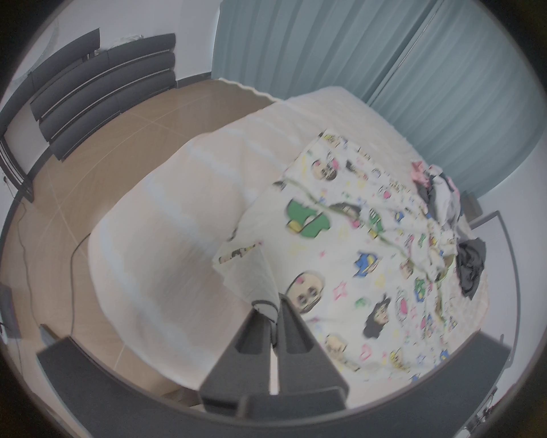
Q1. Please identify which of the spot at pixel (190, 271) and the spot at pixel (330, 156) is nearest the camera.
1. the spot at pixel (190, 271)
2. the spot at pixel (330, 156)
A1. 1.

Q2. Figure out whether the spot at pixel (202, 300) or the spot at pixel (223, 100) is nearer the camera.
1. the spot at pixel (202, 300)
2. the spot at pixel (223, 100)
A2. 1.

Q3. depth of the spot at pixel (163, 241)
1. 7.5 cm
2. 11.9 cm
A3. 2.

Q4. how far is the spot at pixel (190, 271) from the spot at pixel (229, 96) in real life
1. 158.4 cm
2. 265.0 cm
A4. 1.

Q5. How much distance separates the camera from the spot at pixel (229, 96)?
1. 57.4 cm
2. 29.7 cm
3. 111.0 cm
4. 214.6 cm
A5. 3.

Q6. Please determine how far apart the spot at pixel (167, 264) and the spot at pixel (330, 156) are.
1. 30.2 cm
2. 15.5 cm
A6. 1.

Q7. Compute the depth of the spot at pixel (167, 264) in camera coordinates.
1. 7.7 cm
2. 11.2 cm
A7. 2.

